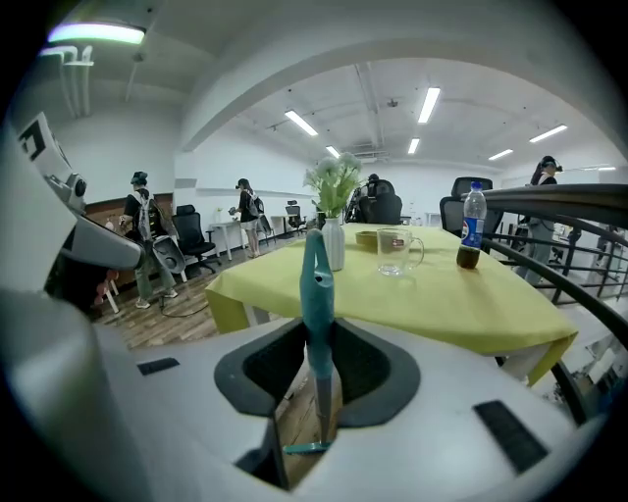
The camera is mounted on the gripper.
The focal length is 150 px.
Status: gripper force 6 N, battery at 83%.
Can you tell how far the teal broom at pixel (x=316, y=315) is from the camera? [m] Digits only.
0.09

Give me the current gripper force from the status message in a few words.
6 N

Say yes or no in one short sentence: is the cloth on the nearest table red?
No, the cloth is yellow-green.

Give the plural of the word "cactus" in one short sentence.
The plural of "cactus" is "cacti" or "cactuses".

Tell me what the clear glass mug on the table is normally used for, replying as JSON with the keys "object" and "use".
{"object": "clear glass mug", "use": "holding drinks"}

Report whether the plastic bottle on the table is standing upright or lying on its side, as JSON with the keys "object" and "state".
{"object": "plastic bottle", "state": "upright"}

